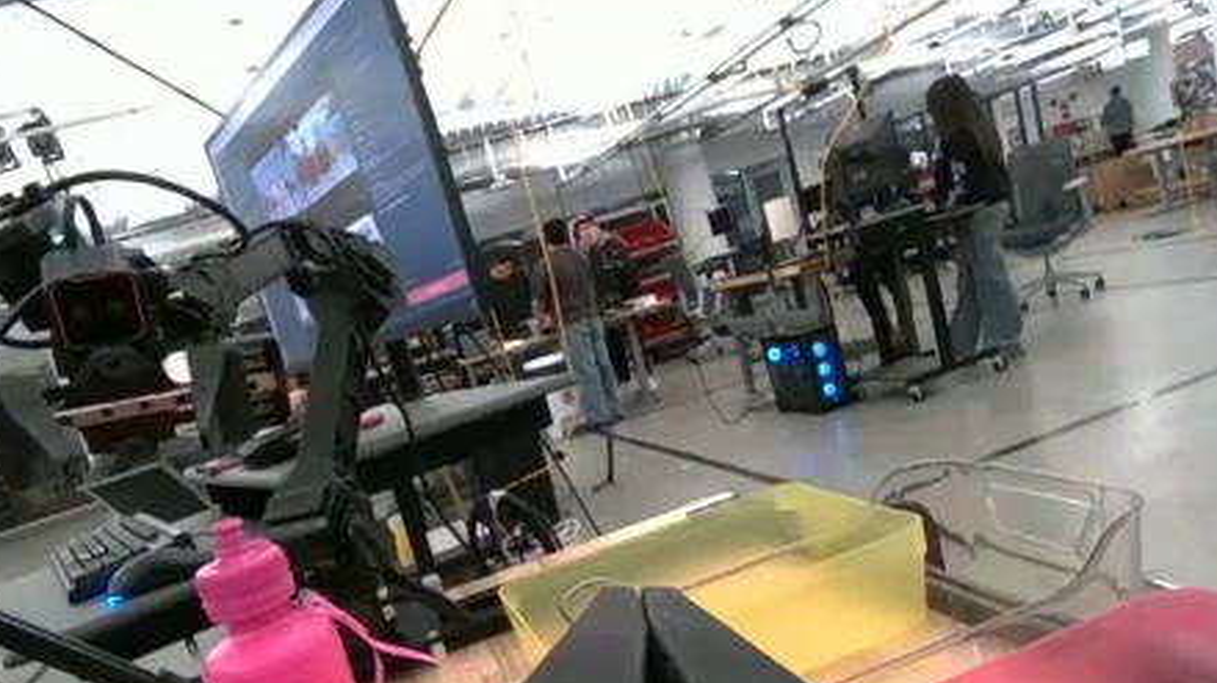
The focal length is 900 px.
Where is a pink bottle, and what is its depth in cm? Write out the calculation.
Position in the image: (280, 681)
Edge pixels: (205, 671), (330, 620)
Apparent span = sqrt((330 - 205)^2 + (671 - 620)^2) = 135 px
Real span: about 6.4 cm
Depth = focal length * real span / apparent span = 900 * 6.4 / 135 = 42.7 cm
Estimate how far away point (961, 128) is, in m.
4.45
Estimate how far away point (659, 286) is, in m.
5.97
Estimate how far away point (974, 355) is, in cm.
498.8
